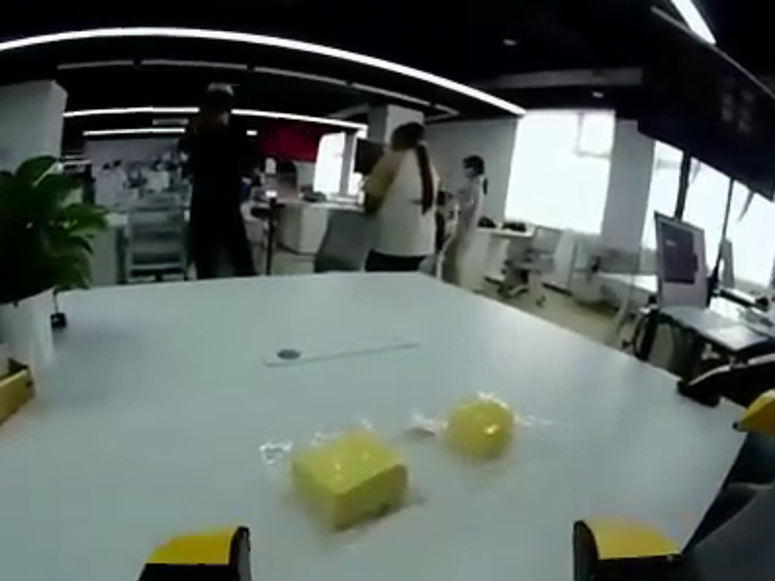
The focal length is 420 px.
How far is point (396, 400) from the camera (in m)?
0.57
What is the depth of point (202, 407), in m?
0.48
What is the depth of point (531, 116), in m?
5.40
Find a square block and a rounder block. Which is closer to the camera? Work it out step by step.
Square block: at (349, 476), depth ≈ 34.5 cm
Rounder block: at (476, 429), depth ≈ 46.0 cm
Comparison: 34.5 < 46.0
Closer: square block
